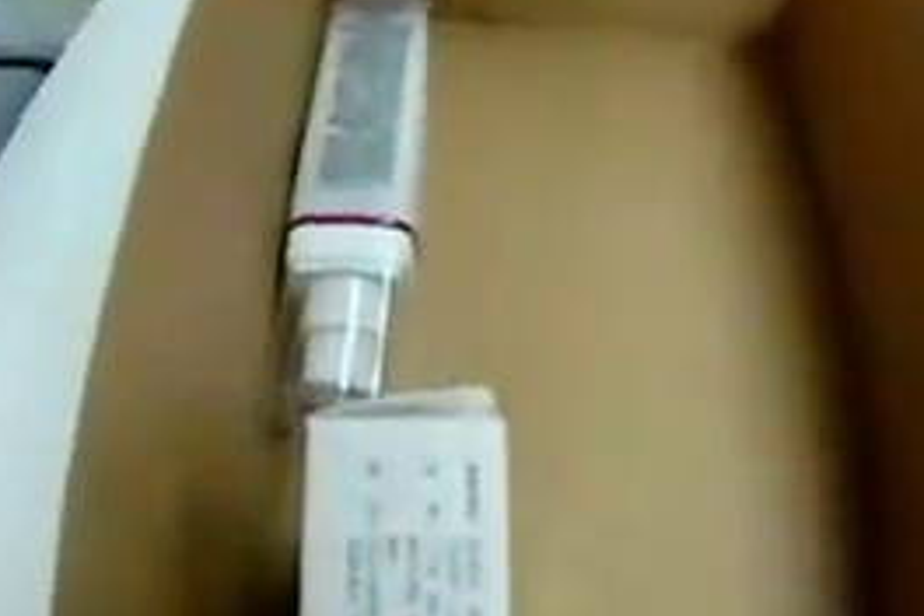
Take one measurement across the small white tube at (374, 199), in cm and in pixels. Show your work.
True size ~ 2.7 cm
Opposite edges: (297, 192), (419, 204)
Size in the image = sqrt((419 - 297)**2 + (204 - 192)**2) = 123 px
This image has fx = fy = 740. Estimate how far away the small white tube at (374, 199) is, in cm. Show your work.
Distance = focal length * true size / size in the image = 740 * 2.7 / 123 = 16.2 cm
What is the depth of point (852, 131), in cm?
16.1
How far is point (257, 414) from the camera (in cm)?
14.7
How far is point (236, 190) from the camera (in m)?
0.130
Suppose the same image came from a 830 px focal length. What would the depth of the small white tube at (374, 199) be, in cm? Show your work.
Distance = focal length * true size / size in the image = 830 * 2.7 / 123 = 18.2 cm
